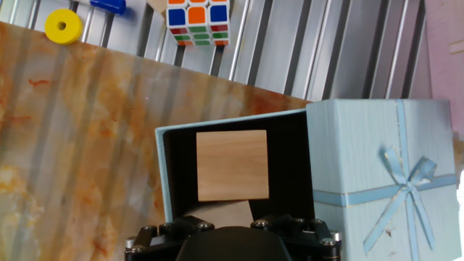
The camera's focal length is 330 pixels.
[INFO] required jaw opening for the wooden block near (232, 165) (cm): 6
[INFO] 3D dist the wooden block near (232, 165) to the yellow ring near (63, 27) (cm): 23
